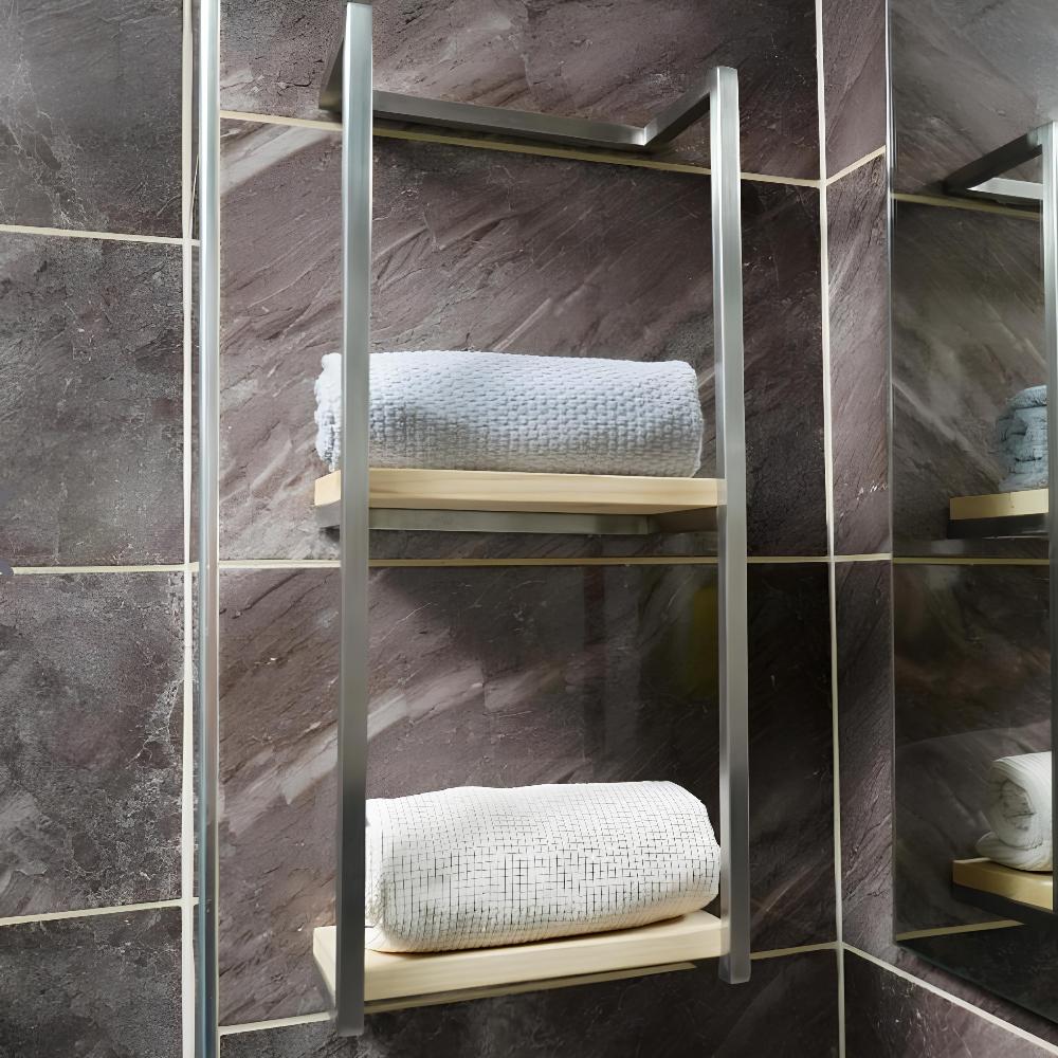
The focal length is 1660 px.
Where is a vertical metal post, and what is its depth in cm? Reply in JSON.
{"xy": [728, 530], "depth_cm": 161.5}
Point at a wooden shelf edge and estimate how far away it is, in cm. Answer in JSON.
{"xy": [525, 492], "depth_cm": 156.8}
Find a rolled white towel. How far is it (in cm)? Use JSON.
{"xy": [523, 415], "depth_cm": 158.1}
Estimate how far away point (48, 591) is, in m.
1.246
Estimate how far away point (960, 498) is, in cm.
166.6
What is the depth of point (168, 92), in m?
1.322
